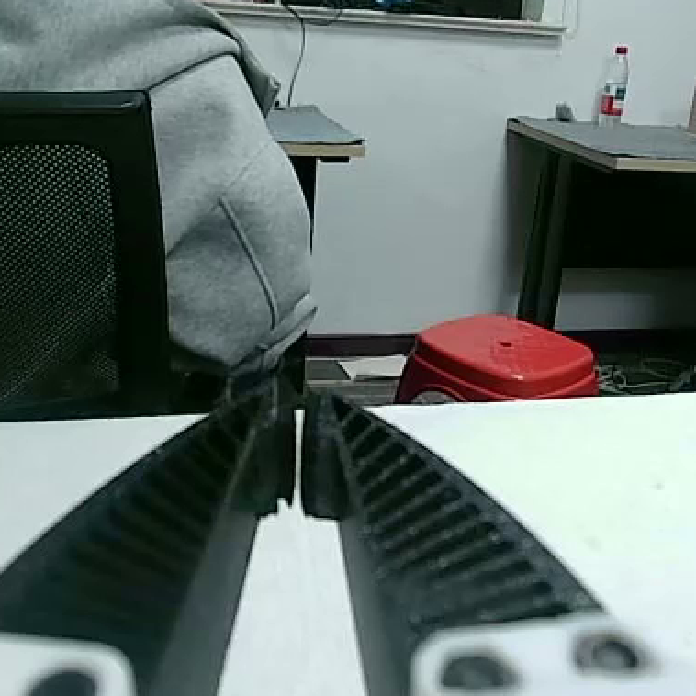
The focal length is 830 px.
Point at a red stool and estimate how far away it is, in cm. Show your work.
Position in the image: (471, 359)
Edges: (409, 360), (594, 356)
Size in pixels = sqrt((594 - 409)**2 + (360 - 356)**2) = 185 px
Physical size ~ 23.6 cm
Depth = focal length * physical size / size in pixels = 830 * 23.6 / 185 = 105.9 cm
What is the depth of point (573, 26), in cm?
154.7
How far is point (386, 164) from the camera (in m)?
1.54
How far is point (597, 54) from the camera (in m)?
1.56
